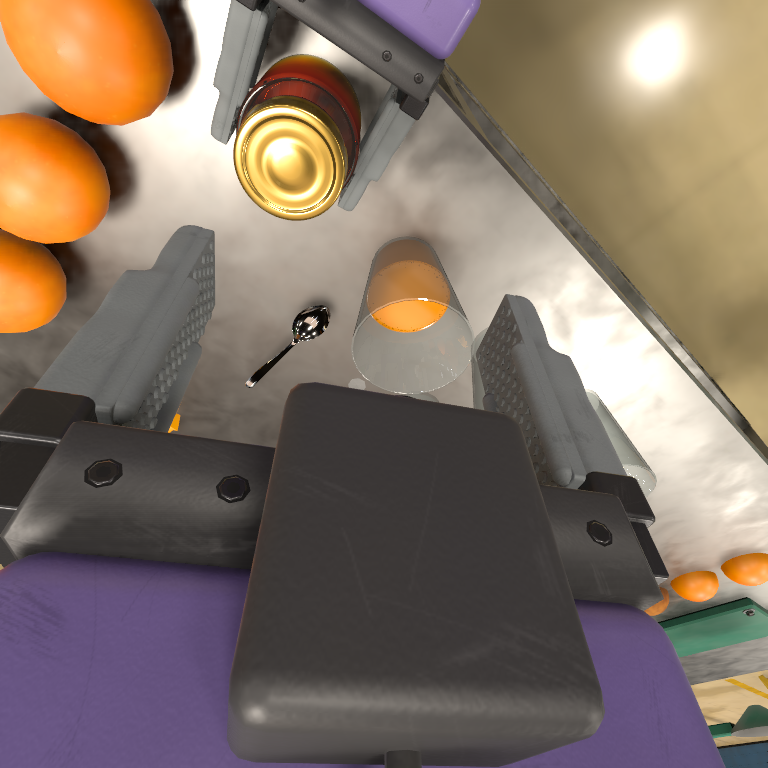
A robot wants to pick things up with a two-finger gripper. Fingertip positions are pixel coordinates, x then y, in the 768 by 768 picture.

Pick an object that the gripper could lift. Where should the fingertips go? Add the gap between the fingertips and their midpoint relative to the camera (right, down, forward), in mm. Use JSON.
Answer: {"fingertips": [[277, 334], [301, 349]], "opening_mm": 27, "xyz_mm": [-91, -40, 436]}

